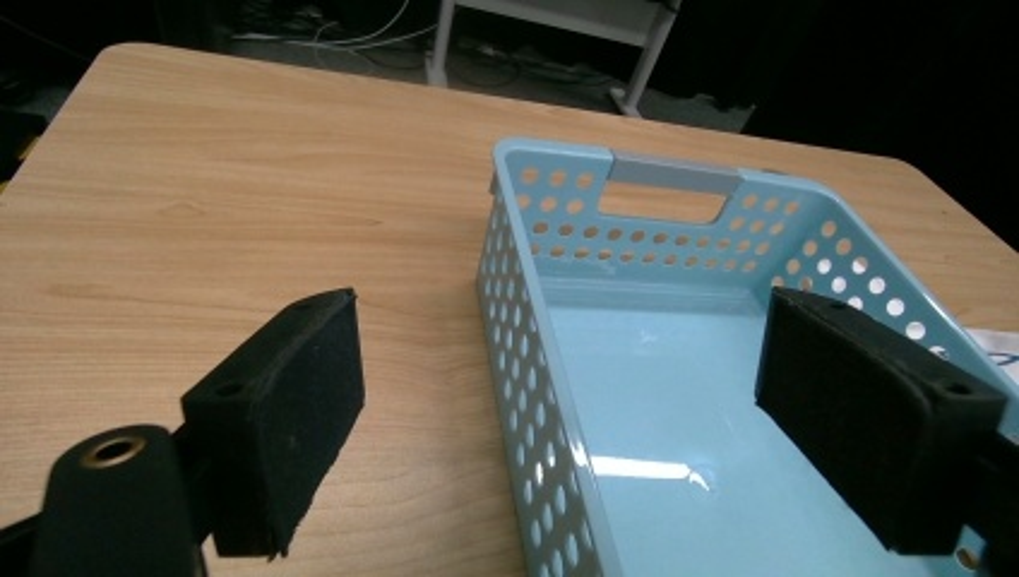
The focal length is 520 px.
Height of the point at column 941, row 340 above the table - 76 millimeters
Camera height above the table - 210 millimeters
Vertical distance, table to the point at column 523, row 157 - 80 millimeters
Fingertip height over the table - 128 millimeters
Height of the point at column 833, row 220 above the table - 75 millimeters
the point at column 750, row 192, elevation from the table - 75 millimeters
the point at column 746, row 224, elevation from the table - 54 millimeters
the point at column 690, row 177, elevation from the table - 79 millimeters
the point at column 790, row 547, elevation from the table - 0 millimeters
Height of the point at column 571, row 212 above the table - 50 millimeters
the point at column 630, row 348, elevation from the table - 0 millimeters
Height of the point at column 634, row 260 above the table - 21 millimeters
